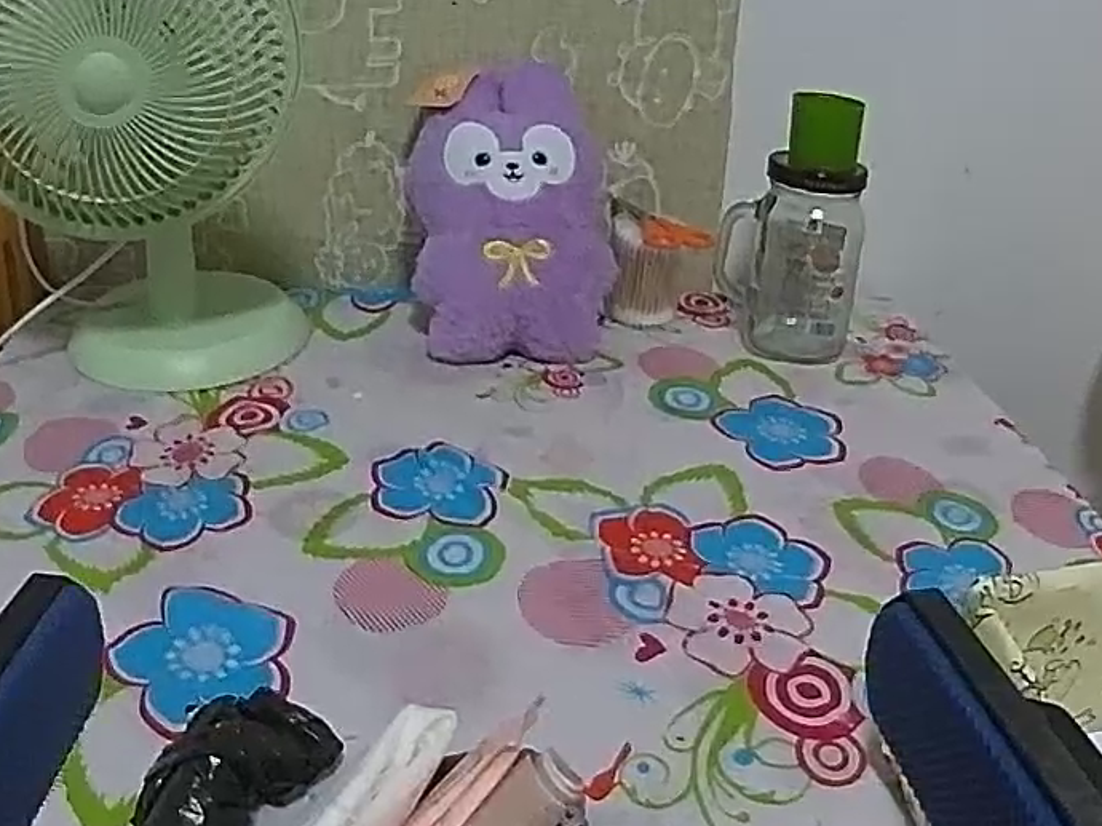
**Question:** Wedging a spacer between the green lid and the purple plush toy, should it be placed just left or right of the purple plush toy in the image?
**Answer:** Right

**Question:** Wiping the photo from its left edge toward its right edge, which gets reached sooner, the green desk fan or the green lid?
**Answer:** The green desk fan

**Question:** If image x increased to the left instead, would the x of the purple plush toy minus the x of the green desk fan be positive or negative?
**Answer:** Negative

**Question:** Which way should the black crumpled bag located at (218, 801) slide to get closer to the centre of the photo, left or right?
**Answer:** Right

